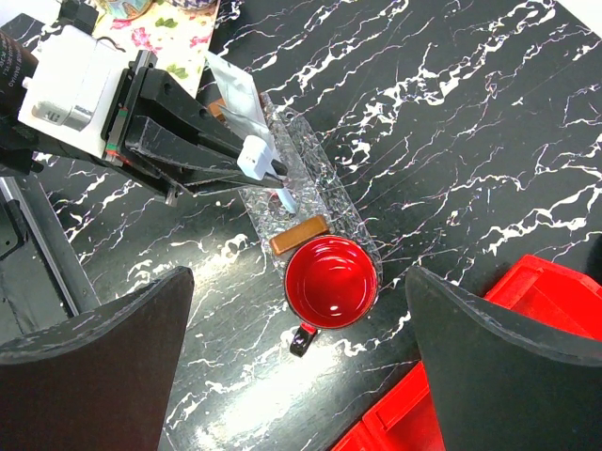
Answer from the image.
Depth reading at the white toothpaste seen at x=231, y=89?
31.3 centimetres

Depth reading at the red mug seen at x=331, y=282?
37.9 centimetres

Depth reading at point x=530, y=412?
6.9 centimetres

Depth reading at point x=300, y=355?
35.1 centimetres

